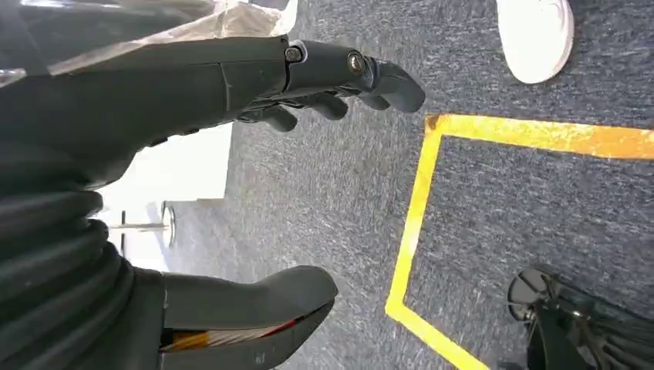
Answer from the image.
Distance of the spot at pixel (570, 222) from the lens?
[A] 0.34 m
[B] 0.57 m
B
Give the depth of the spot at pixel (409, 283) relative to the camera.
[A] 0.85 m
[B] 0.56 m
A
Need to know the nearer one: the spot at pixel (579, 89) or the spot at pixel (429, 266).
[A] the spot at pixel (579, 89)
[B] the spot at pixel (429, 266)
A
the depth at the spot at pixel (567, 149)?
[A] 0.07 m
[B] 0.15 m
[C] 0.29 m
[D] 0.58 m
D
Tell me which of the spot at pixel (468, 116) and the spot at pixel (225, 192) sits nearer to the lens.
[A] the spot at pixel (468, 116)
[B] the spot at pixel (225, 192)
A
Distance between the spot at pixel (225, 192) and the spot at pixel (579, 89) please
[A] 1.06 m
[B] 2.78 m
[C] 1.72 m
C
The spot at pixel (429, 266) from the spot at pixel (567, 149), distance?
[A] 0.07 m
[B] 0.38 m
[C] 0.12 m
[D] 0.22 m
B
